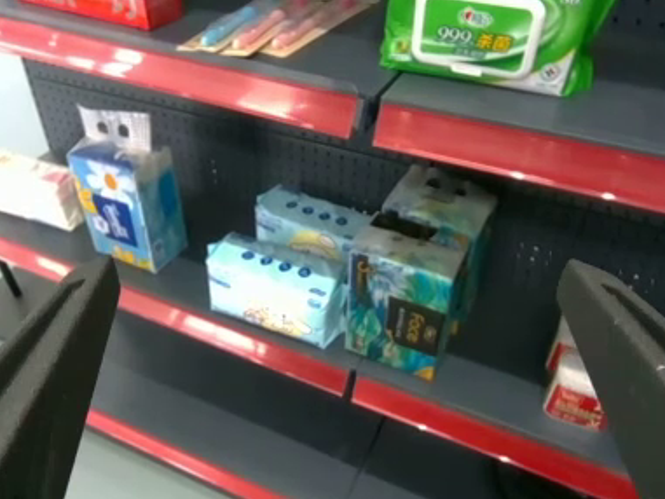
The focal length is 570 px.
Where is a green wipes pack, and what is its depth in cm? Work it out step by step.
Position in the image: (484, 32)
Opposite edges: (384, 37), (592, 37)
Apparent span = 592 - 384 = 208 px
Actual span ≈ 18.8 cm
Distance from the camera = focal length · actual span / apparent span = 570 · 18.8 / 208 = 51.5 cm
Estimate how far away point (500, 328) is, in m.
0.863
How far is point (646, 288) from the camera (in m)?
0.825
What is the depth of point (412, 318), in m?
0.729
